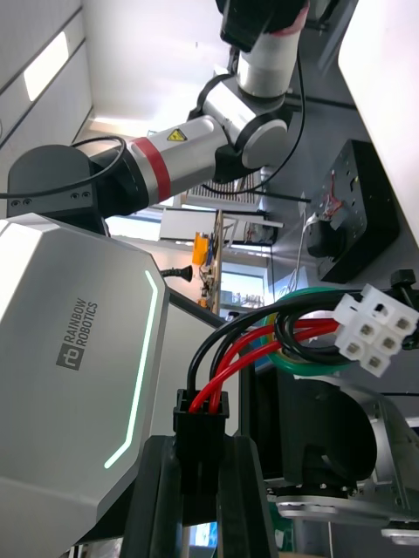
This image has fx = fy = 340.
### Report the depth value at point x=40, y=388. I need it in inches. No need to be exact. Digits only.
9

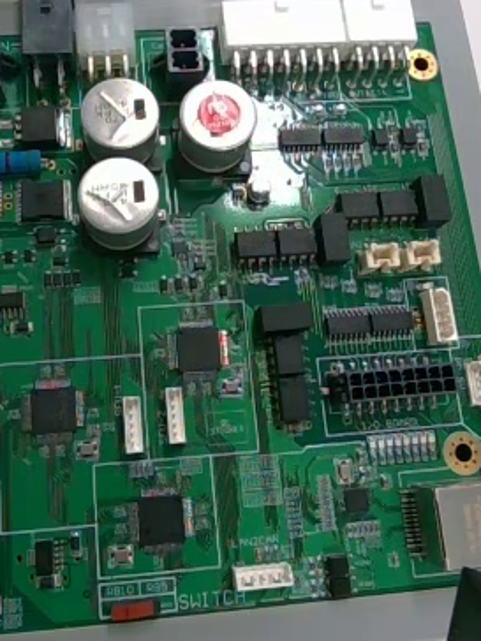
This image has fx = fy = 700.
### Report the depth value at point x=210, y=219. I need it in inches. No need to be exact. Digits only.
7

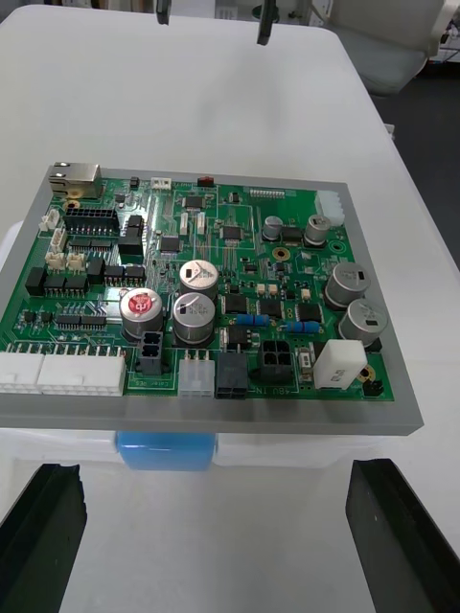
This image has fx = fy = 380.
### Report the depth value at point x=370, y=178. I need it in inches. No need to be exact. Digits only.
21

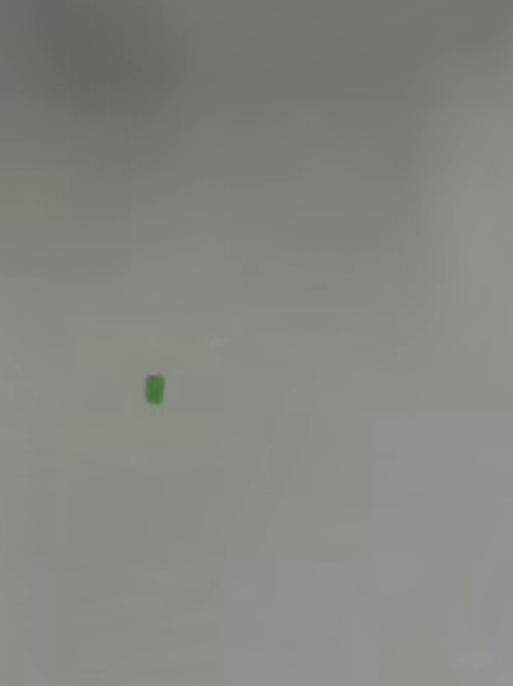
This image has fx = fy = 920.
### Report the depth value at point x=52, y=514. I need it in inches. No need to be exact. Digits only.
10

